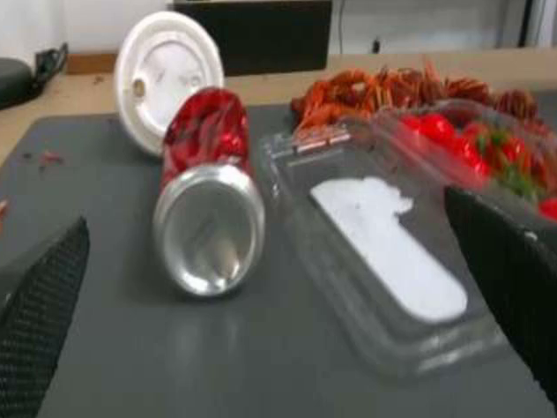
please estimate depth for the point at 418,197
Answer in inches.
12.0 inches
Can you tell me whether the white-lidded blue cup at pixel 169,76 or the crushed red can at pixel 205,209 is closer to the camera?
the crushed red can
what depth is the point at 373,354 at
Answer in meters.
0.196 meters
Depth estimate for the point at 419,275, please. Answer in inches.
9.5 inches
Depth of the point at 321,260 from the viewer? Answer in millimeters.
247 millimeters
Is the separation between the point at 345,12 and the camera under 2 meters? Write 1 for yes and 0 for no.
0
